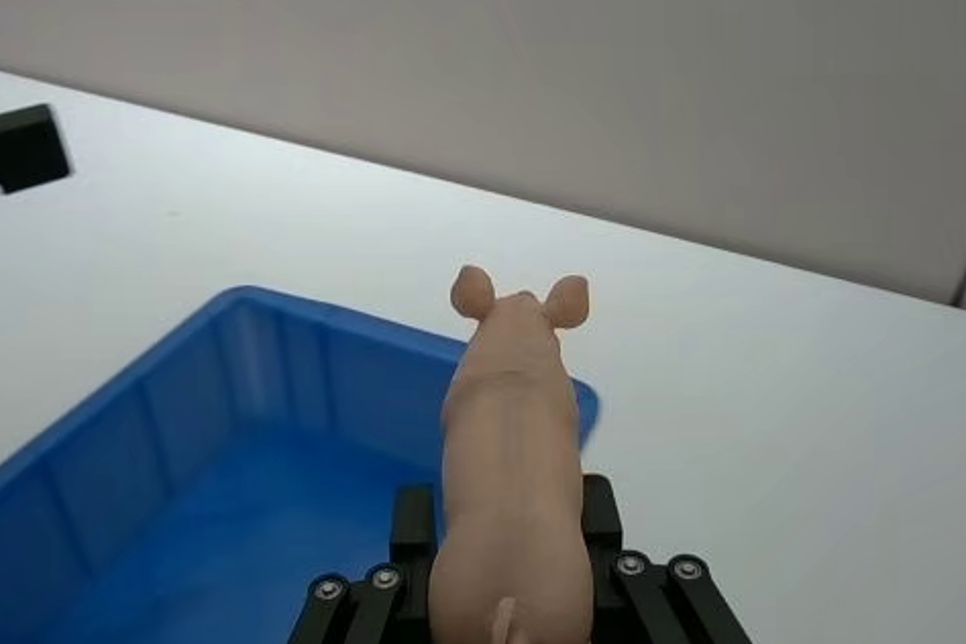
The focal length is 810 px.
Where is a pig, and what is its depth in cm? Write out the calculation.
Position in the image: (506, 463)
Edge pixels: (443, 469), (581, 469)
Apparent span = 581 - 443 = 138 px
Real span: about 2.7 cm
Distance = focal length * real span / apparent span = 810 * 2.7 / 138 = 15.8 cm
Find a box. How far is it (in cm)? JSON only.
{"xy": [339, 339], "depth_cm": 34.7}
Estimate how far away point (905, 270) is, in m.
0.495
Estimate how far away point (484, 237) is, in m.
0.539
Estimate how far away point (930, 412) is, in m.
0.411
